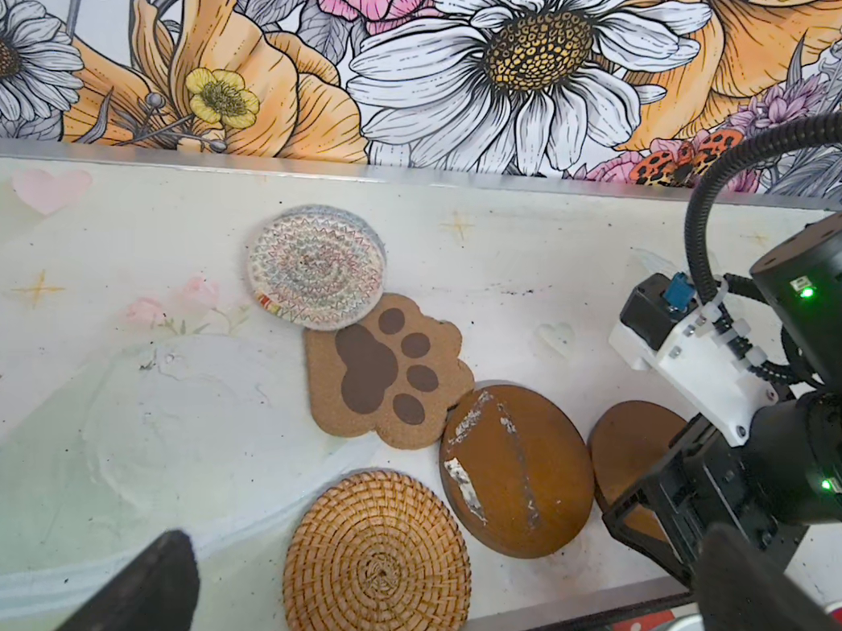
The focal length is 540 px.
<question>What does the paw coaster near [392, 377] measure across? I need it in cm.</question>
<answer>11.6 cm</answer>
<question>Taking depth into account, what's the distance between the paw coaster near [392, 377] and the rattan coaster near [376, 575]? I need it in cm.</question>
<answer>12.1 cm</answer>
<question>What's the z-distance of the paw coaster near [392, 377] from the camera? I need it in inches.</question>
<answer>15.6 in</answer>
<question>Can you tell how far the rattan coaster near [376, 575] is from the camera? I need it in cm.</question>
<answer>31.4 cm</answer>
